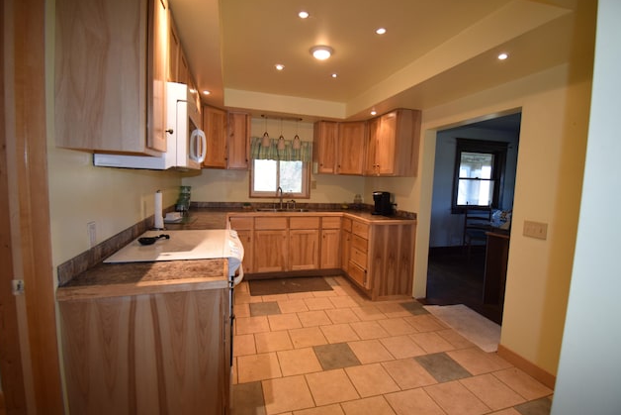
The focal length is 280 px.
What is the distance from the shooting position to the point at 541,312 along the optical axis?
6.84 feet

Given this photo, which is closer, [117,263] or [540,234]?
[117,263]

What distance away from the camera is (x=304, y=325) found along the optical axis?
8.92 ft

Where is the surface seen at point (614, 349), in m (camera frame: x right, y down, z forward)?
(0.70, 0.32, 0.65)

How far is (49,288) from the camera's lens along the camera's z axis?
3.36ft

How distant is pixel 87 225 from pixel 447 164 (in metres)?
5.46

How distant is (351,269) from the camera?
377cm

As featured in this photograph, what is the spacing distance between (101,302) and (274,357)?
1.48 m

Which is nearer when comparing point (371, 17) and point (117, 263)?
point (117, 263)

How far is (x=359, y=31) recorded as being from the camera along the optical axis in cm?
208

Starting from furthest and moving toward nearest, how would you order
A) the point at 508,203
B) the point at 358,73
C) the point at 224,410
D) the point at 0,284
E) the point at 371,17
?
1. the point at 508,203
2. the point at 358,73
3. the point at 371,17
4. the point at 224,410
5. the point at 0,284

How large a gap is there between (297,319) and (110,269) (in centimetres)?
191

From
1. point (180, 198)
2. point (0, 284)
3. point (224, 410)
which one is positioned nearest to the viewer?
point (0, 284)

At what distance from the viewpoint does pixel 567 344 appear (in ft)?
2.21

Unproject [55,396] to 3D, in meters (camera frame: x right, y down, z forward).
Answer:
(-0.96, 0.71, 1.04)

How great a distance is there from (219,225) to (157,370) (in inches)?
63.3

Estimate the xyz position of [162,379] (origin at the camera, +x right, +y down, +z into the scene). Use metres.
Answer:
(-0.62, 0.72, 1.18)

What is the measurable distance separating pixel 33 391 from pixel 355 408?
1.58 m

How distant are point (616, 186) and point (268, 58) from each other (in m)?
2.64

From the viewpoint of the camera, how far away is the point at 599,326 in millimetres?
656

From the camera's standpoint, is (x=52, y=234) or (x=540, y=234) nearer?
(x=52, y=234)

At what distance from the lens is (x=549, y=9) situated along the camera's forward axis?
1.46 m

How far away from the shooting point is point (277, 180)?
442 centimetres
